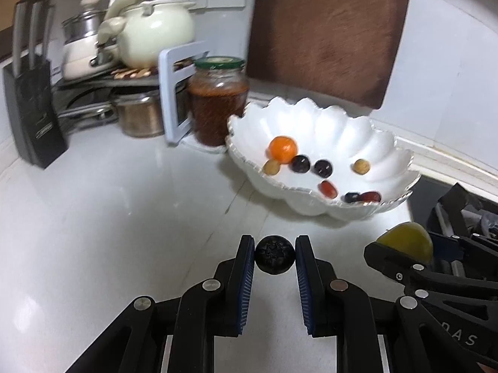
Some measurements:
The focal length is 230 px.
Input: Can I get the width of the small dark round fruit at pixel x=273, y=254 in metres? Number only.
Output: 0.022
Input: Of the two, the small dark round fruit at pixel x=273, y=254 and the green-lidded jar at pixel x=217, y=88, which one is farther back?
Output: green-lidded jar
Input: I want to know how far the bowl at pixel x=328, y=134 is from the camera. (Unit: metres) Number only.
Output: 0.427
